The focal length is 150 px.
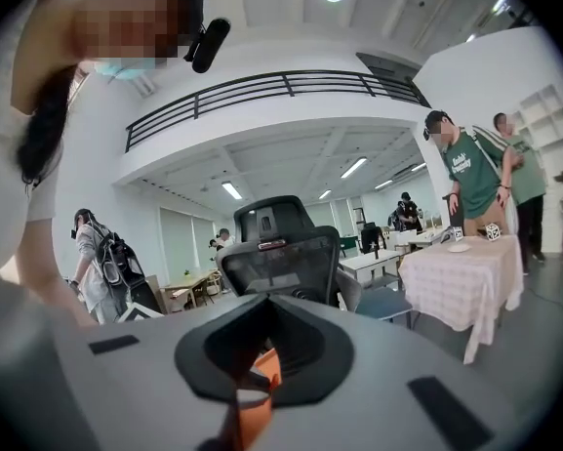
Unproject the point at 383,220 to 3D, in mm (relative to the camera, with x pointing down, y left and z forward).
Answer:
(-169, -3250, 4184)

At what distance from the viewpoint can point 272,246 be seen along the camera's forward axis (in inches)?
19.66

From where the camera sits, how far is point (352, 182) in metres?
4.151

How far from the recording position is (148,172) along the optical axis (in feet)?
5.586

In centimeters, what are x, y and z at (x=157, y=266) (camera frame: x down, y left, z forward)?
(81.5, 246.4, 235.0)

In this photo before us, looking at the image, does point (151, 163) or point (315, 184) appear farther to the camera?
point (315, 184)

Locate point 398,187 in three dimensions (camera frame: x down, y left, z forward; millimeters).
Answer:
(-1256, -3948, 4190)

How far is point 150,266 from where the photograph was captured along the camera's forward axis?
216.7 centimetres

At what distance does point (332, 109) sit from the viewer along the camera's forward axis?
5.256 ft

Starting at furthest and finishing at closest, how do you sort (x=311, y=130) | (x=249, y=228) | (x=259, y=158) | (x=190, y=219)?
(x=190, y=219) → (x=259, y=158) → (x=311, y=130) → (x=249, y=228)

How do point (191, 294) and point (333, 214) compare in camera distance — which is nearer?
point (191, 294)

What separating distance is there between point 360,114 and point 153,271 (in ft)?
14.144

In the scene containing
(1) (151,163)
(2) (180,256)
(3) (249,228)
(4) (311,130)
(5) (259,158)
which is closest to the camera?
(3) (249,228)

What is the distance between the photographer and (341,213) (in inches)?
163.50

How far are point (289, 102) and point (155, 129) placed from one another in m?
2.223

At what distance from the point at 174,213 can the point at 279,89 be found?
353.2cm

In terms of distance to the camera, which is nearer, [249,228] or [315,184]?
[249,228]

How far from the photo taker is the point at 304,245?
529 mm

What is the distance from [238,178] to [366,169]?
361.1 cm

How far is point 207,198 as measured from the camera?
12.652 feet

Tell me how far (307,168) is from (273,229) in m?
3.283

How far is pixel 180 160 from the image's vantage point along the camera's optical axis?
2.073 metres

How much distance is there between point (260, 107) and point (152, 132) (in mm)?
1896
